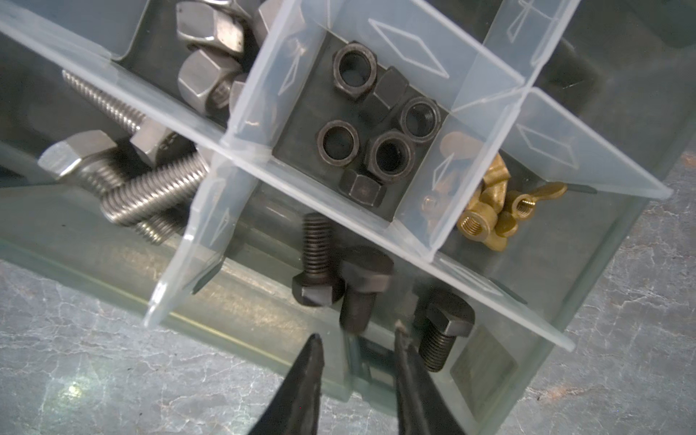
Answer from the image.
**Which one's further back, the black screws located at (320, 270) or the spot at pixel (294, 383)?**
Probably the black screws located at (320, 270).

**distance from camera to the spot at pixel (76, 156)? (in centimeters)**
Somewhere near 10 centimeters.

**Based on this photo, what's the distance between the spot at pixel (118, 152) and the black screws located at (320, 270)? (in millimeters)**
Around 107 millimeters, point to point.

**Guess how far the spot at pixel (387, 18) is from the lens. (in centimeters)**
Somewhere near 9 centimeters.

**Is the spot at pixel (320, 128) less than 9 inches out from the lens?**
Yes.

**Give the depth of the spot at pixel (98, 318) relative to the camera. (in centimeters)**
It's roughly 13 centimeters from the lens.

